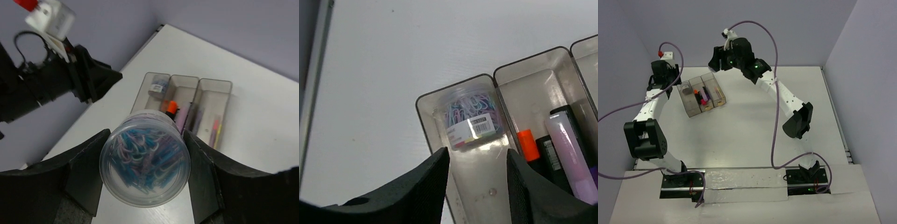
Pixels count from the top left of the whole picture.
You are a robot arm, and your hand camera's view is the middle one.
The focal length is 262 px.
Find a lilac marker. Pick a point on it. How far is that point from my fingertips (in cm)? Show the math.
Where the fingertips would meet: at (476, 152), depth ≈ 14.9 cm
Lilac marker: at (571, 160), depth ≈ 26.6 cm
Ahead = object depth - fingertip depth = 26.6 - 14.9 = 11.7 cm
Right of the fingertips ≈ 9.2 cm
Down from the fingertips ≈ 2.2 cm
Straight-line distance = sqrt(ahead^2 + right^2 + down^2) = sqrt(11.7^2 + 9.2^2 + 2.2^2) = 15.0 cm
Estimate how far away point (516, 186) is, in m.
0.095
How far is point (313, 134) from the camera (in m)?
0.306
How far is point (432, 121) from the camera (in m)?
0.305
